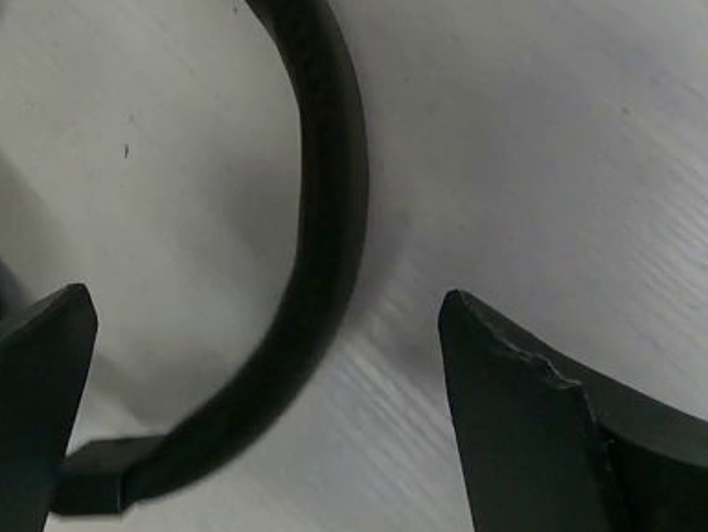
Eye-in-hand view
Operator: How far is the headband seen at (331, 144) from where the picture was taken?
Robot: Approximately 0.151 m.
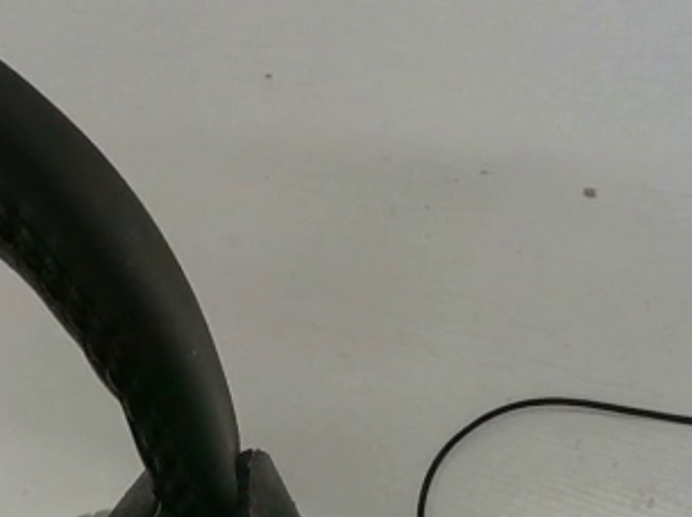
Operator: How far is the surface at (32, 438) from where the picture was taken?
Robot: Approximately 0.519 m.
